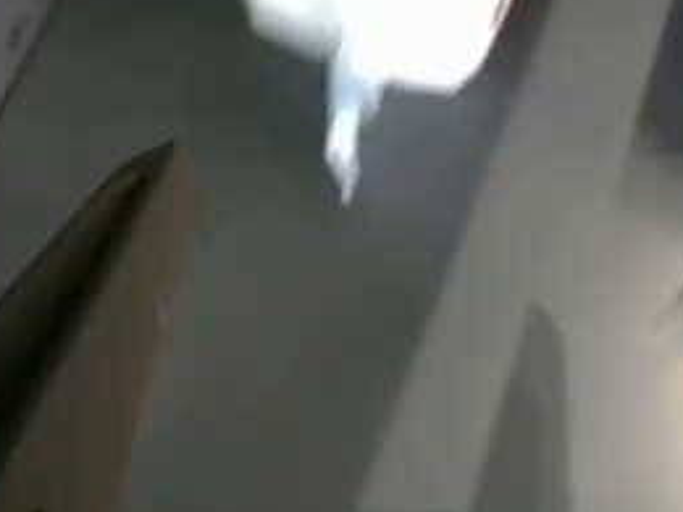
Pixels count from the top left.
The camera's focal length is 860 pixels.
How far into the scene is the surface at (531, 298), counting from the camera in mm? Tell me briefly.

Close to 242 millimeters.

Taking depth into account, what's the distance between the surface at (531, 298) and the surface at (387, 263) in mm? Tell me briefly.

My estimate is 43 millimeters.

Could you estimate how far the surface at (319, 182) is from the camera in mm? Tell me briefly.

It's about 265 millimeters away.

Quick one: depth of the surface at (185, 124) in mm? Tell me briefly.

Looks like 280 millimeters.

